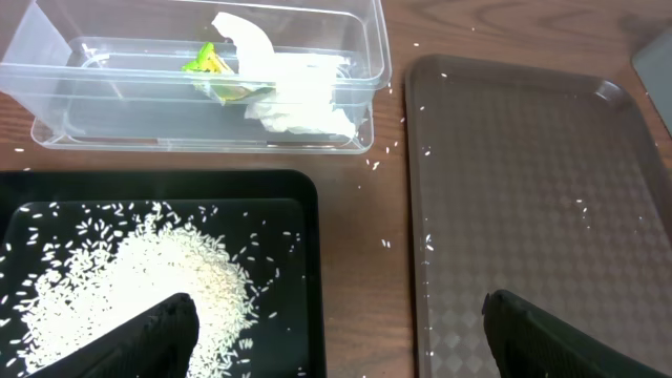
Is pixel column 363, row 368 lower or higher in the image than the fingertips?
lower
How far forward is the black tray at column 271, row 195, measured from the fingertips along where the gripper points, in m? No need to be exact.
0.22
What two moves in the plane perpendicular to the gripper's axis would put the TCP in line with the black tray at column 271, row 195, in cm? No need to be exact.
left: 6, then down: 8
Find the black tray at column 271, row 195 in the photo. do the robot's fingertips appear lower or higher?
lower
